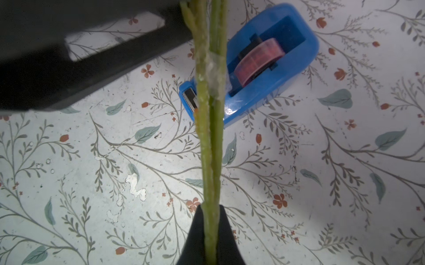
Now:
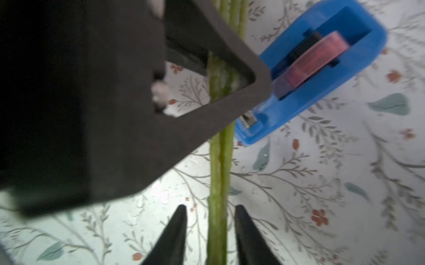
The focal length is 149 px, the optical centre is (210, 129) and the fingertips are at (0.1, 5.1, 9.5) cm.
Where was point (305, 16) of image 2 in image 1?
[254, 21]
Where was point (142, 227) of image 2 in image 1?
[123, 224]
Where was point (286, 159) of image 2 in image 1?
[251, 152]
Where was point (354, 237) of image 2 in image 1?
[308, 214]
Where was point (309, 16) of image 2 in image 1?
[258, 21]
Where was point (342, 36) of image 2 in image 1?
[278, 44]
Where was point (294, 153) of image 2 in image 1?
[258, 146]
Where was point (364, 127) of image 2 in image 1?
[315, 120]
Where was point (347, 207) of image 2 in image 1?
[302, 190]
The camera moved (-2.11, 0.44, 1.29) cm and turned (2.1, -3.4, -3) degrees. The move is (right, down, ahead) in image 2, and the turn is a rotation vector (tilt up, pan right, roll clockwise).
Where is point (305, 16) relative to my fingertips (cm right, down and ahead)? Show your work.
In image 1: (254, 21)
Lens distortion: small
Without the rotation = (254, 21) rotated by (-2.1, 3.4, 3) degrees = (268, 30)
Shift in x = 268 - 305 = -37 px
Pixels from centre = 268 - 210 = 58 px
Depth = (focal length * move right - pixels from centre * move ahead) / shift = (149 * (-2.11) - 58 * 1.29) / (-37) = (-314.39 - 74.82) / (-37) = -389.21 / (-37) = 10.5 cm
Right of the camera: about 6.7 cm
Down from the camera: about -7.5 cm
Offset = (right, down, depth) - fingertips = (6.7, -7.5, 10.5) - (0.1, 5.1, 9.5) = (6.6, -12.6, 1.0) cm
Between the fingers? no
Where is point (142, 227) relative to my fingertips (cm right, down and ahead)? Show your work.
In image 1: (123, 224)
Lens distortion: small
Without the rotation = (123, 224) rotated by (-2.1, 3.4, 3) degrees = (128, 224)
Shift in x = 128 - 142 = -14 px
Pixels from centre = 128 - 210 = -82 px
Depth = (focal length * move right - pixels from centre * move ahead) / shift = (149 * (-2.11) - (-82) * 1.29) / (-14) = (-314.39 - (-105.78)) / (-14) = -208.61 / (-14) = 14.9 cm
Right of the camera: about -6.8 cm
Down from the camera: about 9.2 cm
Offset = (right, down, depth) - fingertips = (-6.8, 9.2, 14.9) - (0.1, 5.1, 9.5) = (-6.9, 4.1, 5.4) cm
Between the fingers? no
